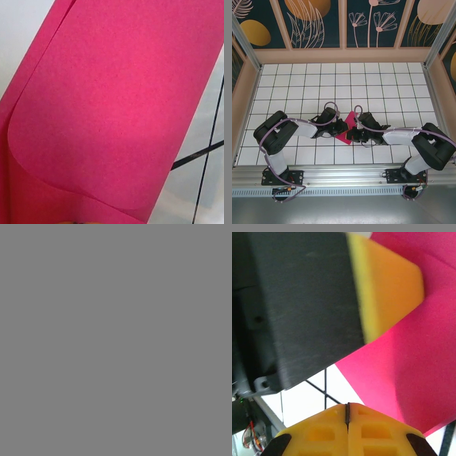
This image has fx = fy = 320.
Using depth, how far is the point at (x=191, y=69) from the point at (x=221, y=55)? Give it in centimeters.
About 4.6cm apart.

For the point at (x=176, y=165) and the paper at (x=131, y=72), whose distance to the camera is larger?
That would be the point at (x=176, y=165).

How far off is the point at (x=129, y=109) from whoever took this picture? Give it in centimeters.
Roughly 10.5cm.

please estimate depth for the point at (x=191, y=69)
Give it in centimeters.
Depth: 13.8cm.

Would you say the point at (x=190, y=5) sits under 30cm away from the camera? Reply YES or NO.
YES.

